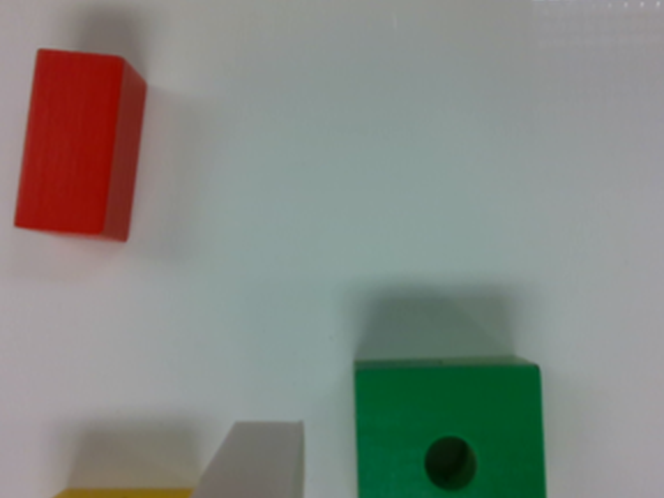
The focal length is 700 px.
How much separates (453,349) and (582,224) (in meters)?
0.065

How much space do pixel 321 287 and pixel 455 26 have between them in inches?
4.27

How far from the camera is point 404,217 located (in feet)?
0.850

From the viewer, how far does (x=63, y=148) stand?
23.5 cm

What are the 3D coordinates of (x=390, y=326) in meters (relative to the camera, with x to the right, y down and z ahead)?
(0.021, 0.028, 0.257)

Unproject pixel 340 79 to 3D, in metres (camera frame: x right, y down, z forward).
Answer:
(0.003, -0.063, 0.263)

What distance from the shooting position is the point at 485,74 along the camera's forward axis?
0.861 feet

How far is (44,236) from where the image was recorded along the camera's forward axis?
10.26 inches

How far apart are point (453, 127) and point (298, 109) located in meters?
0.057

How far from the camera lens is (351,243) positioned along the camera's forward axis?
0.849 feet

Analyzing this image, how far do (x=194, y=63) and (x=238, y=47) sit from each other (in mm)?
17

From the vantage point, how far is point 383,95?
26.2cm

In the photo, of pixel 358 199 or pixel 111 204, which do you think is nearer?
pixel 111 204

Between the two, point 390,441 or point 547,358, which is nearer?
point 390,441

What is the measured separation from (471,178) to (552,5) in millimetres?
71

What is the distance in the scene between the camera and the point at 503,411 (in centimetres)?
22.5

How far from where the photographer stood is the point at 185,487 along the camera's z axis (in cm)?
25.4

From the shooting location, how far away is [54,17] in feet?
0.872

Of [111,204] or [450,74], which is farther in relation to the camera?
[450,74]

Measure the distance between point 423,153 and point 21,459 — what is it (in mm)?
182

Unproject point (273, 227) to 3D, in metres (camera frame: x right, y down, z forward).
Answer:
(-0.022, -0.008, 0.260)
